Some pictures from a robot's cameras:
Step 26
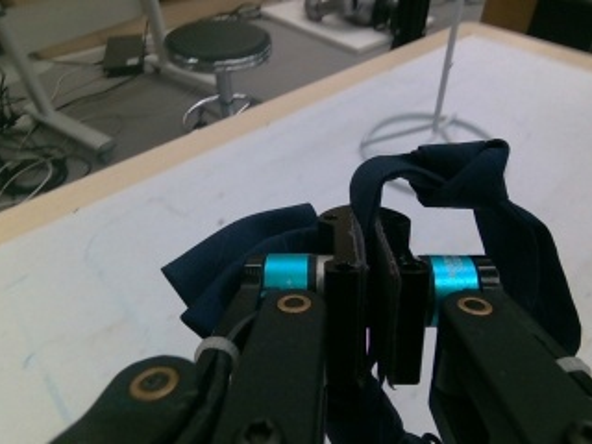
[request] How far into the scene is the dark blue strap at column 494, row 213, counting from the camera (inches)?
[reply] 4.3 in from the camera.
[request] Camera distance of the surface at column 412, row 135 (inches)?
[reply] That's 16.0 in.
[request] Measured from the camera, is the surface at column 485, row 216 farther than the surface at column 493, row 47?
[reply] No
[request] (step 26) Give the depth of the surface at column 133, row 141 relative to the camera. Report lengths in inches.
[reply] I'd estimate 62.8 in.
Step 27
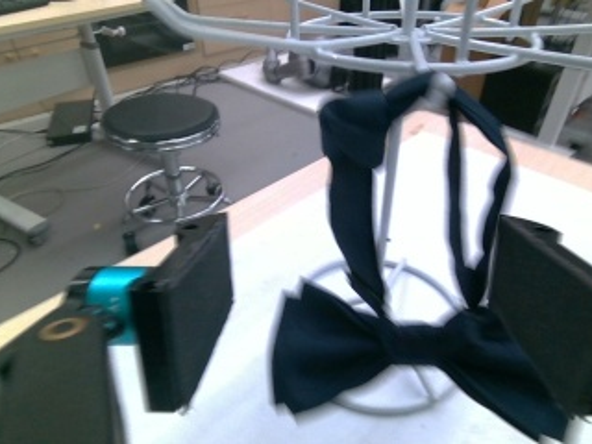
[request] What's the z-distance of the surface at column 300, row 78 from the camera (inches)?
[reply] Approximately 97.3 in.
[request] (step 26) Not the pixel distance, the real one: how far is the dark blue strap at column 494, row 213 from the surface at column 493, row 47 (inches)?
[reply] They're about 22.6 in apart.
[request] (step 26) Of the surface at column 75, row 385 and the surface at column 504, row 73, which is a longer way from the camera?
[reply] I'd go with the surface at column 504, row 73.
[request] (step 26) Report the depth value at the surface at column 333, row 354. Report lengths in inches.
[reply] Estimated at 3.3 in.
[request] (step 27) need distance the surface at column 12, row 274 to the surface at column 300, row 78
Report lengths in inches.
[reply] Looks like 71.9 in.
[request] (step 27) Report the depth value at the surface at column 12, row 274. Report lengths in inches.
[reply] I'd estimate 49.6 in.
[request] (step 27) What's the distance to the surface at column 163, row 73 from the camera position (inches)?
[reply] 98.8 in or so.
